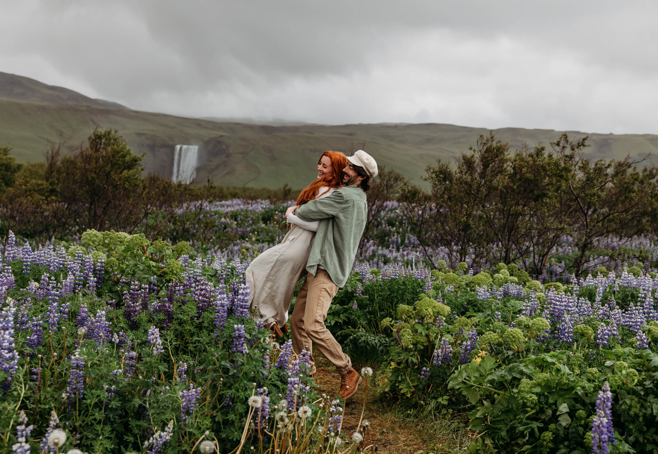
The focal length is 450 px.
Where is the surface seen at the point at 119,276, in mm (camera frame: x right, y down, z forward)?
(-2078, 493, 4453)

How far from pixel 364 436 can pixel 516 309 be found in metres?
2.13

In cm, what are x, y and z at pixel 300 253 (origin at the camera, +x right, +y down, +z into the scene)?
(-25, 23, 387)

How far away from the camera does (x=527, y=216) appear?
952 centimetres

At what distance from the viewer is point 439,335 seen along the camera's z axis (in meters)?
3.84

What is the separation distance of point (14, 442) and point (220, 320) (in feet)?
4.02

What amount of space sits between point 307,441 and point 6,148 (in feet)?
101

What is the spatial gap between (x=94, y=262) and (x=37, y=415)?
8.09 ft

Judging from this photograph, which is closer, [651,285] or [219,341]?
[219,341]

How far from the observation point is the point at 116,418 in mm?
2367

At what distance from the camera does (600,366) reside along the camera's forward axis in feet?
10.2

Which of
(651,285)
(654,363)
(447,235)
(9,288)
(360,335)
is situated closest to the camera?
(654,363)

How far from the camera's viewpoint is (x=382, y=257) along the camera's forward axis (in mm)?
9758

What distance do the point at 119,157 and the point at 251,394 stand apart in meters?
9.04

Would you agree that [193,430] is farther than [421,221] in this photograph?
No

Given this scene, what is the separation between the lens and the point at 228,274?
17.6 feet

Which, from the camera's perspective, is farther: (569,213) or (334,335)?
(569,213)

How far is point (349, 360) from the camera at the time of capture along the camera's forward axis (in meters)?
3.99

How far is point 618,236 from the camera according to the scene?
41.3 ft

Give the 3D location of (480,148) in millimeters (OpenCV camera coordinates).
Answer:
(2993, -1554, 8898)

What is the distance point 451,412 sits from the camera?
372 cm

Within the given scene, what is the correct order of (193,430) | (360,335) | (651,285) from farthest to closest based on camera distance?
(651,285), (360,335), (193,430)

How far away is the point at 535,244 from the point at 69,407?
8.37m
